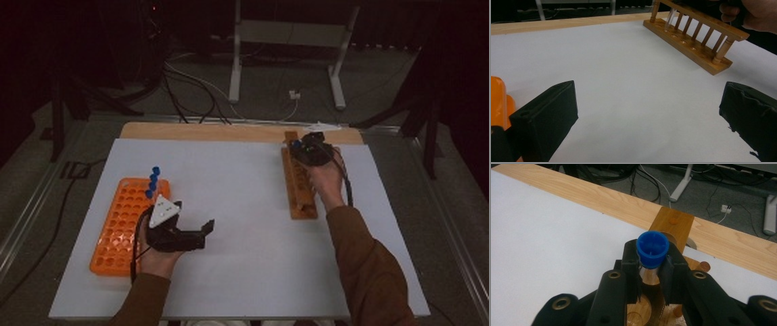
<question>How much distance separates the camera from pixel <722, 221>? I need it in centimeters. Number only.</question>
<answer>116.0</answer>
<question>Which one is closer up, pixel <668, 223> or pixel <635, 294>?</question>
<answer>pixel <635, 294></answer>
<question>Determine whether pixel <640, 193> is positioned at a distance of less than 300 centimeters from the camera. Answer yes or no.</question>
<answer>Yes</answer>
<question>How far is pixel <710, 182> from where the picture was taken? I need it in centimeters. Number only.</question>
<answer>148.2</answer>
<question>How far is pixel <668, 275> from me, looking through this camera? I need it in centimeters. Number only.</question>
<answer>7.6</answer>
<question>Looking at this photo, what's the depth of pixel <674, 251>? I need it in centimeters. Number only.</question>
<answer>8.5</answer>
